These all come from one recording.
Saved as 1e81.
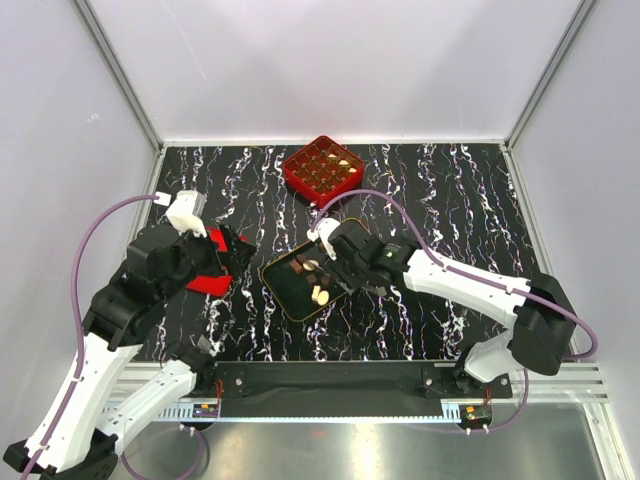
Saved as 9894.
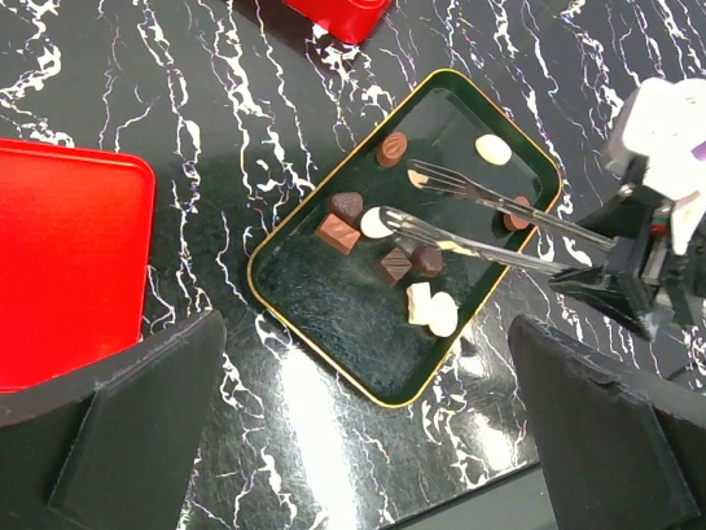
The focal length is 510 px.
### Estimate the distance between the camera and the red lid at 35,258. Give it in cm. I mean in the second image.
38.5

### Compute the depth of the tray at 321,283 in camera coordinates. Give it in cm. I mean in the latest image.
44.1

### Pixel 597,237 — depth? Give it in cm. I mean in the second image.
36.4

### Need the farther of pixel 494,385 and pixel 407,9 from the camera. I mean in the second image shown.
pixel 407,9

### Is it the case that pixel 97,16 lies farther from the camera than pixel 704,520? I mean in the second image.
yep

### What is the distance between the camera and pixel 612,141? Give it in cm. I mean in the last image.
23.0

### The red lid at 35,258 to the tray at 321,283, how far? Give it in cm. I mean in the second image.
21.9

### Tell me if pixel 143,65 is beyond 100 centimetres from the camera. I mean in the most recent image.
nope

